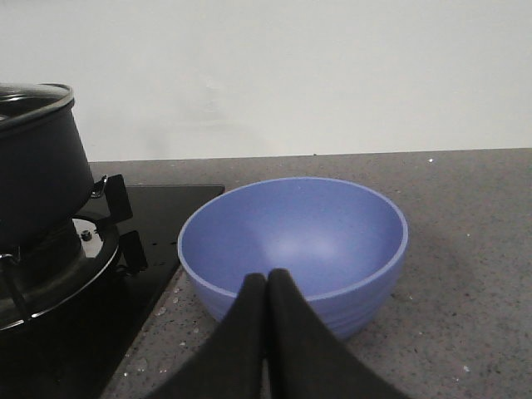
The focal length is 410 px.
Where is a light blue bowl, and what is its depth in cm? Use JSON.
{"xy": [337, 233], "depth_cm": 33.0}
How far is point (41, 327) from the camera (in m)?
0.306
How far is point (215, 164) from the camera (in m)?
0.579
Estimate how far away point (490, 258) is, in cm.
33.2
